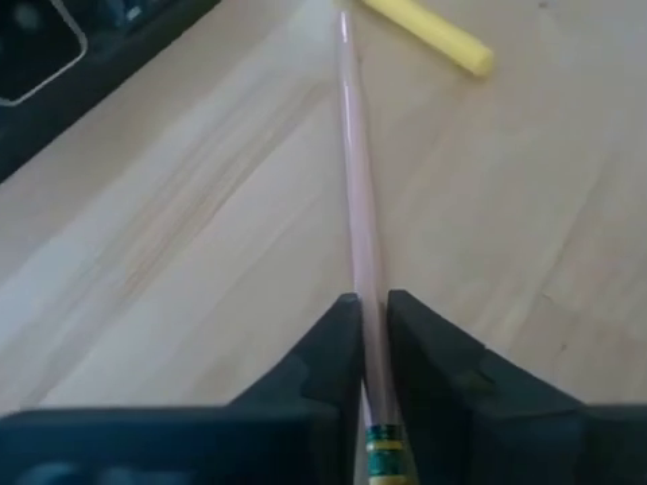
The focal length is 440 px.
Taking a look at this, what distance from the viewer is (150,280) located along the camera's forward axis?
3.90 inches

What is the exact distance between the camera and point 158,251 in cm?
10.2

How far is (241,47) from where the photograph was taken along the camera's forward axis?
0.419ft

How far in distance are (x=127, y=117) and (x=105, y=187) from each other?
23 mm

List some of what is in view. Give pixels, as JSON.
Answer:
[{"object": "thin pink pencil", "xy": [357, 177]}]

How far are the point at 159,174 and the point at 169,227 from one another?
16 millimetres

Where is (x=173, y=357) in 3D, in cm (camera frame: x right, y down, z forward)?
(-3.1, 2.4, 9.1)

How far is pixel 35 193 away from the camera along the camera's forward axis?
11.8cm

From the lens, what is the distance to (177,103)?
0.123 m

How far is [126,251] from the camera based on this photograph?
10.4cm

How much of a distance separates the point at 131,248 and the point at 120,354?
25 millimetres

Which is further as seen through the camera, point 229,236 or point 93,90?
point 93,90

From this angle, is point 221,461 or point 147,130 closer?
point 221,461

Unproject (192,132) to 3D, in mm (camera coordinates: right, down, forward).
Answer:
(-35, -29, 117)

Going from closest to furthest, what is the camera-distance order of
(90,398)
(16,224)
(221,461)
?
(221,461), (90,398), (16,224)

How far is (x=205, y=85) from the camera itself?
0.124 m

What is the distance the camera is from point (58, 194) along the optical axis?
0.381 ft
